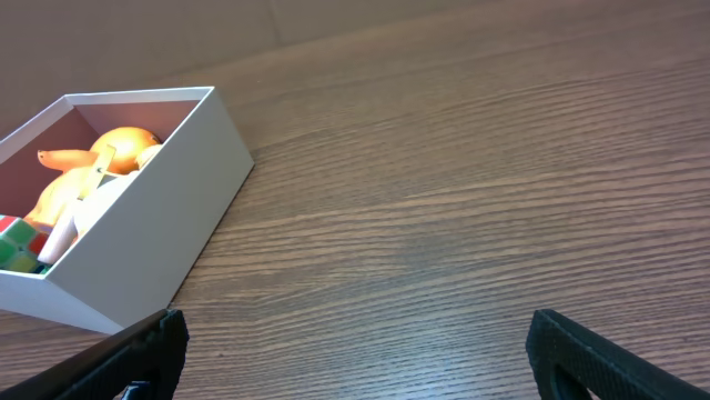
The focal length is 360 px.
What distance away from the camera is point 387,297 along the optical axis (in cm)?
24.4

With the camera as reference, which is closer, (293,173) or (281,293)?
(281,293)

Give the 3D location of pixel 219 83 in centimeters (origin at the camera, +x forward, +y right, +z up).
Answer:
(53.3, -19.7, 17.0)

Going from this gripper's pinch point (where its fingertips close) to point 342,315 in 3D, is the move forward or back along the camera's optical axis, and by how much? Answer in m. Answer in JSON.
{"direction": "forward", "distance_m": 0.147}

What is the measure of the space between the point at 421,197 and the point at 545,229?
0.10 m

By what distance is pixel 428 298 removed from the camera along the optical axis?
23.8 cm

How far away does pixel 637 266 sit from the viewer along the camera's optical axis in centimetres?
22.5

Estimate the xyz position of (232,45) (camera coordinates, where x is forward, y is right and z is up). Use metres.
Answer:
(0.572, -0.191, 0.245)

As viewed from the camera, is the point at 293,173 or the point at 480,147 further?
the point at 293,173

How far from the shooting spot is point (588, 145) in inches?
11.87

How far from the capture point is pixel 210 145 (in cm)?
30.9

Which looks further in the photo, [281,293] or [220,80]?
[220,80]

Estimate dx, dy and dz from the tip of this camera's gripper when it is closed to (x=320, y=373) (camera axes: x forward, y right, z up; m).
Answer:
(0.124, -0.019, -0.072)

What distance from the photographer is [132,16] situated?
0.53 m

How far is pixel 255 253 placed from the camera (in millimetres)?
294

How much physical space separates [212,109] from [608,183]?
32.4 centimetres

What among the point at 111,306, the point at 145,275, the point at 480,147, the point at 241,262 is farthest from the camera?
the point at 480,147

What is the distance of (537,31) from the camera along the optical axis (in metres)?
0.45

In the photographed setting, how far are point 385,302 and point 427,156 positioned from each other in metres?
0.15

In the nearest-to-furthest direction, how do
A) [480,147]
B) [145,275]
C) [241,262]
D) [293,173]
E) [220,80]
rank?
[145,275] → [241,262] → [480,147] → [293,173] → [220,80]

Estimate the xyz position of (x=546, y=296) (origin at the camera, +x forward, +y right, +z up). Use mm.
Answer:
(223, 121, -61)

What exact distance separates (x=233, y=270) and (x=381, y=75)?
11.76 inches

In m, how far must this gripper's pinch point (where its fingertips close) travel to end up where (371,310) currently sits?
0.15

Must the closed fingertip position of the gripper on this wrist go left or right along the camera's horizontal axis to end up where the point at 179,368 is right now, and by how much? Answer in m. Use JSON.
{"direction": "left", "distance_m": 0.045}

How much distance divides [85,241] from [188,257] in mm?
89

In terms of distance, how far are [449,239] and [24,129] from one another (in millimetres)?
400

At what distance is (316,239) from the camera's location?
0.29 metres
